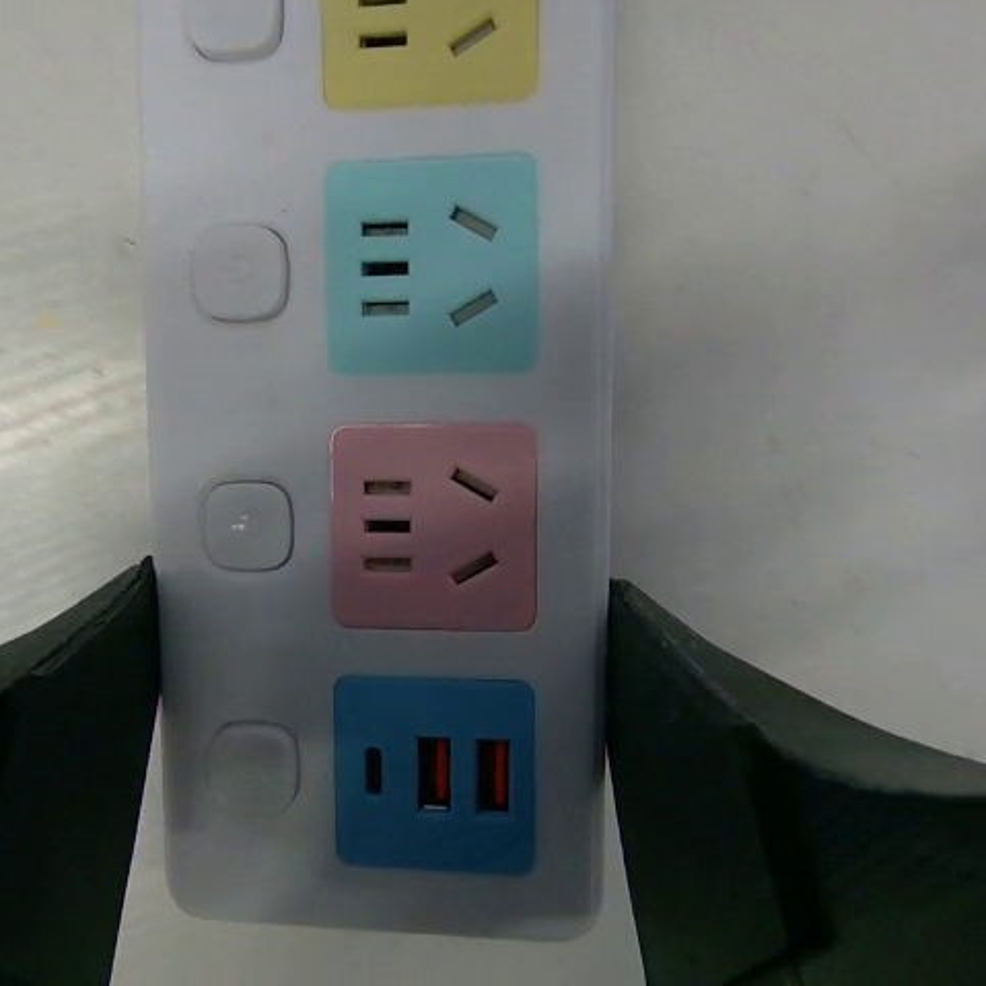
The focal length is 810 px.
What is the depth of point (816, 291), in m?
0.186
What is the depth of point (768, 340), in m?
0.185
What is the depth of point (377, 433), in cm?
12.8
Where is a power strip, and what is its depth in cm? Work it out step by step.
Position in the image: (377, 171)
Edge pixels: (153, 468), (608, 468)
Apparent size = 608 - 153 = 455 px
Actual size ≈ 7.4 cm
Depth = focal length × actual size / apparent size = 810 × 7.4 / 455 = 13.2 cm
